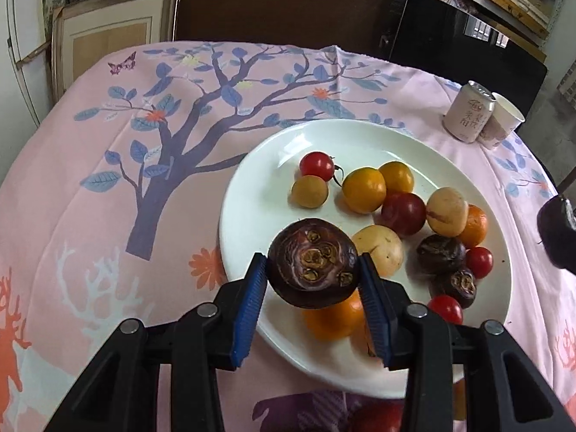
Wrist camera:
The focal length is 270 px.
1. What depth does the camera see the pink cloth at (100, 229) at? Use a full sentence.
The camera is separated from the pink cloth at (100, 229) by 16.8cm.
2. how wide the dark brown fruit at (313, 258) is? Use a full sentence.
To grasp the dark brown fruit at (313, 258), the gripper must open about 3.8cm.
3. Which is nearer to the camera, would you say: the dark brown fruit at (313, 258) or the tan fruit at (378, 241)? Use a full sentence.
Between the dark brown fruit at (313, 258) and the tan fruit at (378, 241), the one closer to the camera is the dark brown fruit.
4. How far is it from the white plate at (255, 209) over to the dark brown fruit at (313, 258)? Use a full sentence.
The distance from the white plate at (255, 209) to the dark brown fruit at (313, 258) is 9.8cm.
